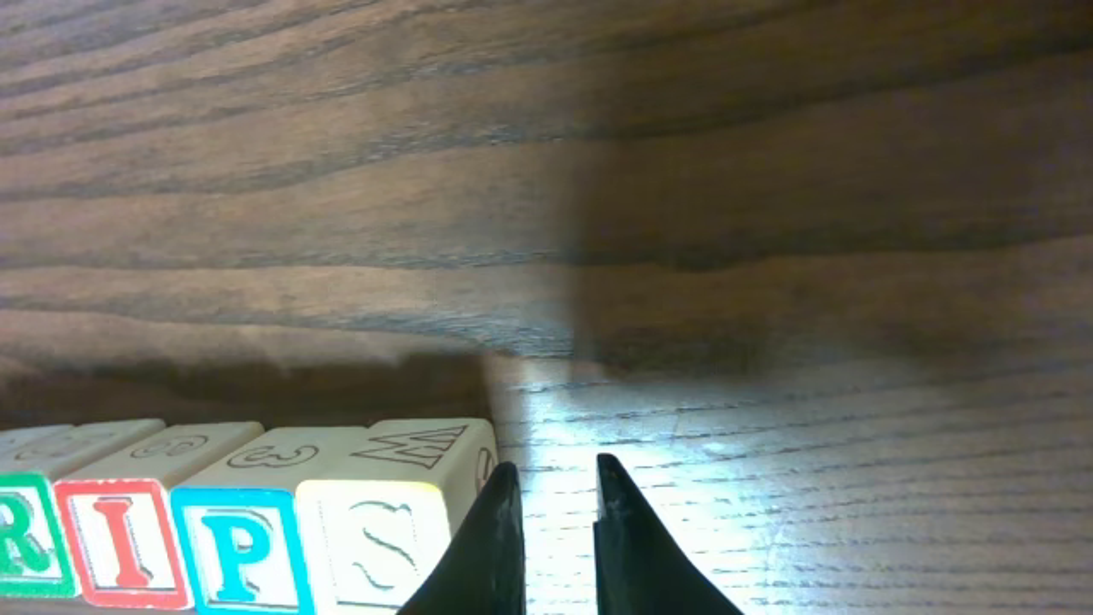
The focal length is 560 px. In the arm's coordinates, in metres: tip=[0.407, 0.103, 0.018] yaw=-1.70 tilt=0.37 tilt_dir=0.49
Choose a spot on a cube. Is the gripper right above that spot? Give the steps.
Cube: at (385, 504)
Going straight down, the gripper lands at: (568, 449)
Gap right in the image ≈ -0.029 m
Gap up in the image ≈ -0.002 m
Image right, in the arm's axes = (cos(yaw), sin(yaw)) = (cos(-1.70), sin(-1.70)) = (-0.129, -0.992)
Image up, in the arm's axes = (-sin(yaw), cos(yaw)) = (0.992, -0.129)
Move = gap right · image right + gap up · image up = -0.029 · (-0.129, -0.992) + (-0.002) · (0.992, -0.129) = (0.002, 0.029) m
Goal = tip + move = (0.407, 0.103) + (0.002, 0.029) = (0.409, 0.132) m
Distance to move = √(0.002² + 0.029²) = 0.029 m
Lined up (within 0.02 m)? 0.029 ≥ 0.02, so no
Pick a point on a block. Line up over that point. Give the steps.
Block: at (111, 494)
Going straight down, the gripper lands at: (568, 449)
Gap right in the image ≈ -0.091 m
Gap up in the image ≈ -0.007 m
Image right, in the arm's axes = (cos(yaw), sin(yaw)) = (cos(-1.70), sin(-1.70)) = (-0.129, -0.992)
Image up, in the arm's axes = (-sin(yaw), cos(yaw)) = (0.992, -0.129)
Move = gap right · image right + gap up · image up = -0.091 · (-0.129, -0.992) + (-0.007) · (0.992, -0.129) = (0.005, 0.091) m
Goal = tip + move = (0.407, 0.103) + (0.005, 0.091) = (0.412, 0.194) m
Distance to move = √(0.005² + 0.091²) = 0.091 m
Already lined up (within 0.02 m)? 0.091 ≥ 0.02, so no
